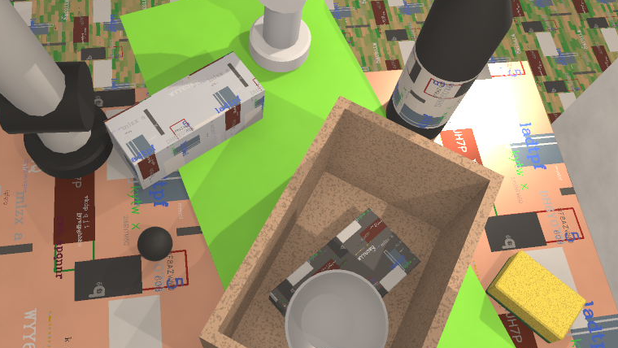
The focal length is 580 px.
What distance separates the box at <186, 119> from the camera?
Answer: 72.3 cm.
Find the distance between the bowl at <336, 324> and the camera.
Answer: 66.4 cm.
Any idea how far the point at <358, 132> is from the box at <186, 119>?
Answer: 21.8 cm.
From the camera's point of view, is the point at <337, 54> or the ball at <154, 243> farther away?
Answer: The point at <337, 54>.
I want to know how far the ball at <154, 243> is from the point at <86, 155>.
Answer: 15.3 cm.
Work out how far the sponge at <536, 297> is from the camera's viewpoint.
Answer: 72.4 cm.
